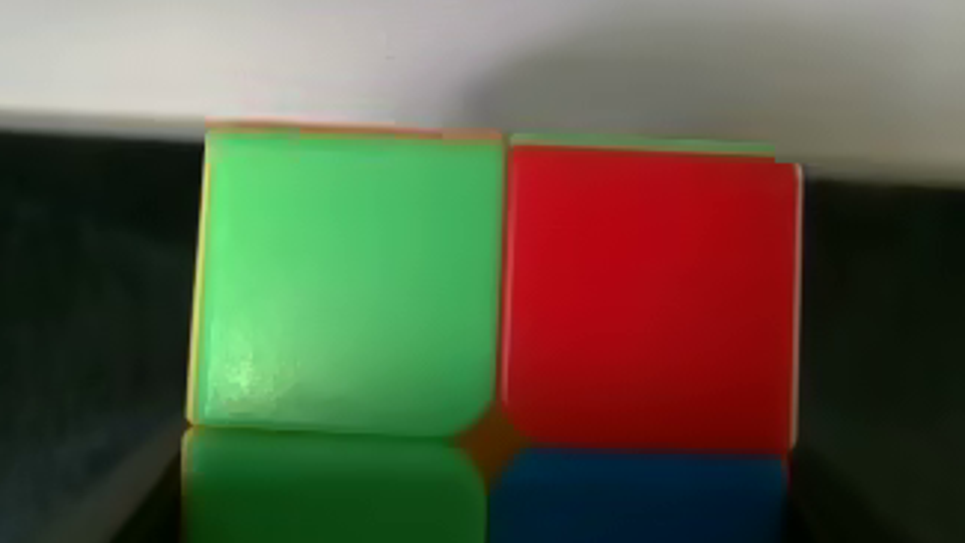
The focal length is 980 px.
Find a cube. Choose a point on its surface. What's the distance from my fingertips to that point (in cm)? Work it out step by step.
Where the fingertips would meet: pixel (487, 435), depth ≈ 9.9 cm
Cube: pixel (651, 250), depth ≈ 8.1 cm
Ahead = object depth - fingertip depth = 8.1 - 9.9 = -1.8 cm
Right of the fingertips ≈ 1.4 cm
Down from the fingertips ≈ -2.1 cm
Distance = sqrt(ahead^2 + right^2 + down^2) = sqrt((-1.8)^2 + 1.4^2 + (-2.1)^2) = 3.1 cm
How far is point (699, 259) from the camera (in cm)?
8.1
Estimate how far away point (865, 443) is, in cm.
24.1
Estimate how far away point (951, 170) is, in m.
0.171
